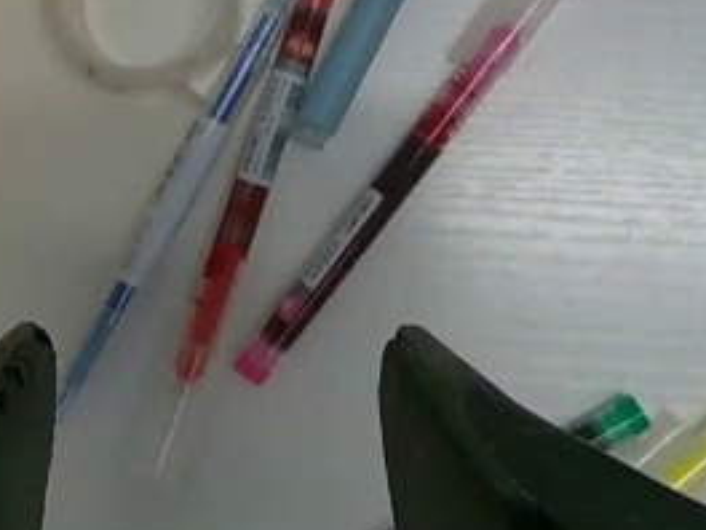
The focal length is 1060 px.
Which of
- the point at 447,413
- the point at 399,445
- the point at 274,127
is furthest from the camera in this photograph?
the point at 274,127

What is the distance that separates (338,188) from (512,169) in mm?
44

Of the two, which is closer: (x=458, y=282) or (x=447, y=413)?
(x=447, y=413)

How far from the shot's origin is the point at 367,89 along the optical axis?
27.0cm

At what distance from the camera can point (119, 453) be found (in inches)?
10.92

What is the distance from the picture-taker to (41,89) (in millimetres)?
271

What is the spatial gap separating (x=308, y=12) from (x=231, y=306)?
0.078 meters

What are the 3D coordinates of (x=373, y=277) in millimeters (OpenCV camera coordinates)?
(5, 3, 273)

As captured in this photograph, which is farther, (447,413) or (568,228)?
(568,228)

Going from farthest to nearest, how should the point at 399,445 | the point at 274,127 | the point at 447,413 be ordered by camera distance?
the point at 274,127
the point at 399,445
the point at 447,413

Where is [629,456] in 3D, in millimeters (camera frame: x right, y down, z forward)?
(67, 47, 273)

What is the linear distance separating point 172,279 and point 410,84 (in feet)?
0.261

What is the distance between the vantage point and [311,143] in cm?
26.9

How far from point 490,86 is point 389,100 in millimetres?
26

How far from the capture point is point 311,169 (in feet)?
0.891

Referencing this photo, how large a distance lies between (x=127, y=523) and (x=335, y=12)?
0.475 ft

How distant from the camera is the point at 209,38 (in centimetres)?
25.7

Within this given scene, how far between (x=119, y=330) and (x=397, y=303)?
73 mm

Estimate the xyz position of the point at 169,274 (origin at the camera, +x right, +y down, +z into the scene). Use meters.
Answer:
(-0.048, 0.002, 0.274)

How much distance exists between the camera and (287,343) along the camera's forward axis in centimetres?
27.0

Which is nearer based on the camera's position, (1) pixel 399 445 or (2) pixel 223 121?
(1) pixel 399 445

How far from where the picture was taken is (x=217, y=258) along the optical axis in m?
0.268

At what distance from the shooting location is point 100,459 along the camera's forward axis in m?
0.278
